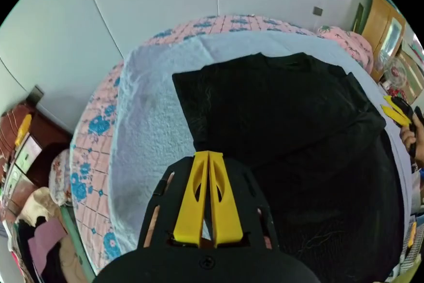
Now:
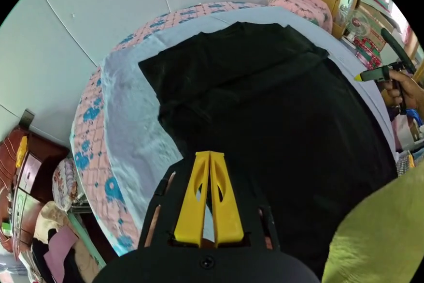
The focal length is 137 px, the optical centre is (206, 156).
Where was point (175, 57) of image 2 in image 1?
[226, 80]
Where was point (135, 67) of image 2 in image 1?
[167, 76]
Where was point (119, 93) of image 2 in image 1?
[137, 110]
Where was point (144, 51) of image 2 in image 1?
[181, 56]
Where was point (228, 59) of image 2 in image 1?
[298, 108]
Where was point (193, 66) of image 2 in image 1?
[253, 106]
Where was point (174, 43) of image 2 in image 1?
[224, 57]
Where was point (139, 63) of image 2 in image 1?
[174, 75]
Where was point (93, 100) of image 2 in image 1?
[105, 106]
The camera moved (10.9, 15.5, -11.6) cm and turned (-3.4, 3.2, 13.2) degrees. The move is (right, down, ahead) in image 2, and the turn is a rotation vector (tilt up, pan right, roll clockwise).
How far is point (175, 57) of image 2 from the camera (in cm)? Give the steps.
In image 1: (226, 80)
Lens distortion: too large to triangulate
Depth by eye ≈ 44.9 cm
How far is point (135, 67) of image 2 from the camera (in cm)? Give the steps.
In image 1: (167, 76)
Lens distortion: too large to triangulate
Depth by eye ≈ 50.8 cm
